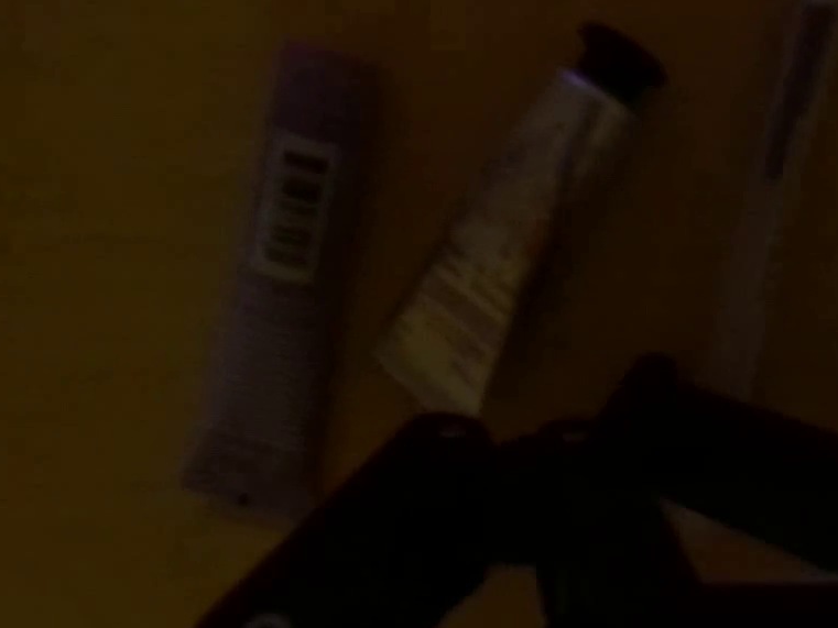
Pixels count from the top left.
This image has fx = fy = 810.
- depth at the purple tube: 16.5 centimetres.
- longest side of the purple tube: 9.4 centimetres.
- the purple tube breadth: 2.1 centimetres.
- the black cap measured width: 1.0 centimetres.
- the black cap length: 1.5 centimetres.
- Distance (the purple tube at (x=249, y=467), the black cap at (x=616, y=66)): 10.7 centimetres.
